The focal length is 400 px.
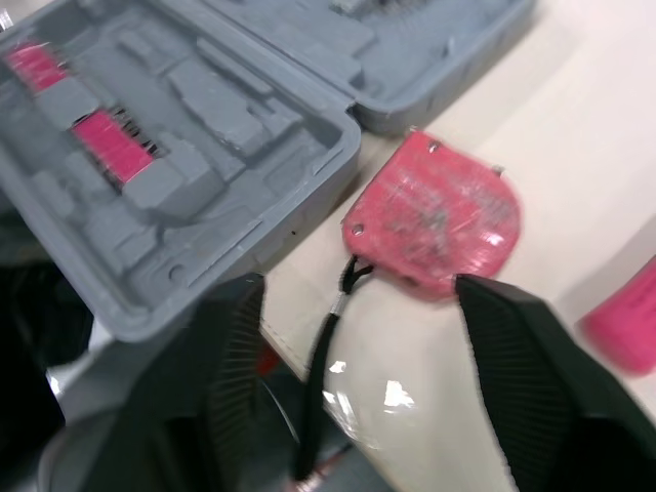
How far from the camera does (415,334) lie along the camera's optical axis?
143mm

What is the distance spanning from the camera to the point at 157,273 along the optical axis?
0.533 ft

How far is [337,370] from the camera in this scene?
14.1cm

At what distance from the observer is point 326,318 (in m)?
0.145

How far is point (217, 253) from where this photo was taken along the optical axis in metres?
0.141

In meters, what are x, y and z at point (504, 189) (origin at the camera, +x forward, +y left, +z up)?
(0.141, -0.061, 0.021)

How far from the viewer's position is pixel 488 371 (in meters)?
0.087

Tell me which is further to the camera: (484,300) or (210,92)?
(210,92)

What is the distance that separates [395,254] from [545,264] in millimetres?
58

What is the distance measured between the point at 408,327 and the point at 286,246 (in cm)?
5.7

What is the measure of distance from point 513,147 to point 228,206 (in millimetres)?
122

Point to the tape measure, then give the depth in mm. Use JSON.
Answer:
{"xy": [436, 220], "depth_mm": 141}

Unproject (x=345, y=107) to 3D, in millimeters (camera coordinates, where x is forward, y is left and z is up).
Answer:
(167, -6, 59)

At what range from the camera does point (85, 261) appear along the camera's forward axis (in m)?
0.154

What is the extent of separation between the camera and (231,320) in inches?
2.92

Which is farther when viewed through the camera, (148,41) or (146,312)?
(148,41)

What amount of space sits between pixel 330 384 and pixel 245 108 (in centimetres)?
12.5

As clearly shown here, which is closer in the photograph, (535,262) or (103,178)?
(535,262)
